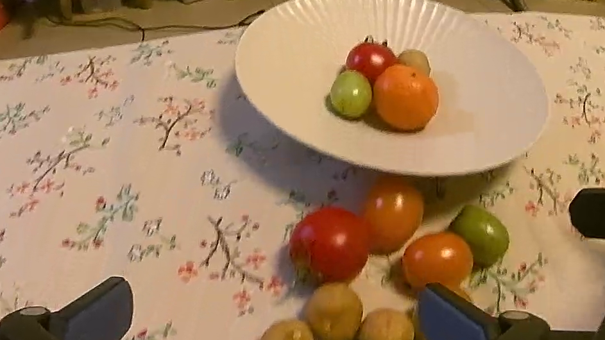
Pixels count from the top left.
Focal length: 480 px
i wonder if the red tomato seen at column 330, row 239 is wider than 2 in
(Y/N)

N

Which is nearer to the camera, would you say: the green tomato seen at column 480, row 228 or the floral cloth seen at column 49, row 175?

Pretty sure it's the green tomato.

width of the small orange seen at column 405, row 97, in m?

Close to 0.042 m.

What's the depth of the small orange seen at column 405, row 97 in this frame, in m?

Looks like 0.281 m.

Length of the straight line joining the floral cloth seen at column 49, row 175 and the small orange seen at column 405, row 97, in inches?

9.0 in

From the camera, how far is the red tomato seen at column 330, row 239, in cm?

Close to 21.6 cm.

